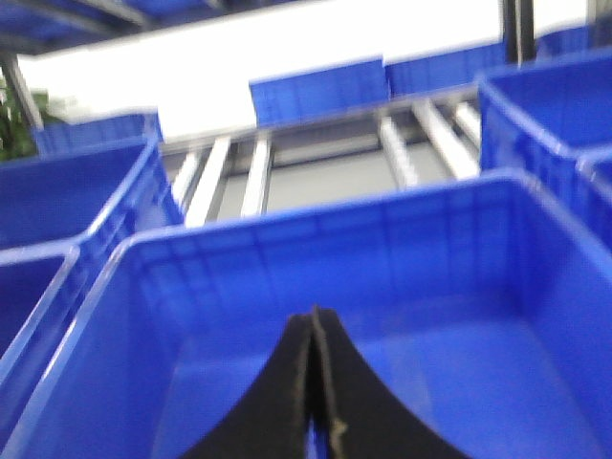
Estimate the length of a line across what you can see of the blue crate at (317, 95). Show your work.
Physical span ≈ 43.0 cm
Opposite edges: (254, 106), (386, 82)
Span in the image = sqrt((386 - 254)^2 + (106 - 82)^2) = 134 px
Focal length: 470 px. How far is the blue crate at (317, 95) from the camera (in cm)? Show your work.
Distance from the camera = focal length * physical span / span in the image = 470 * 43.0 / 134 = 150.8 cm
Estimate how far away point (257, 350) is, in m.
0.556
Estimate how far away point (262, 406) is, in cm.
7.4
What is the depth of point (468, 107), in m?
1.119
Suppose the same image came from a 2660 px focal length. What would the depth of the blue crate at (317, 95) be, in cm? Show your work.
Distance from the camera = focal length * physical span / span in the image = 2660 * 43.0 / 134 = 853.6 cm
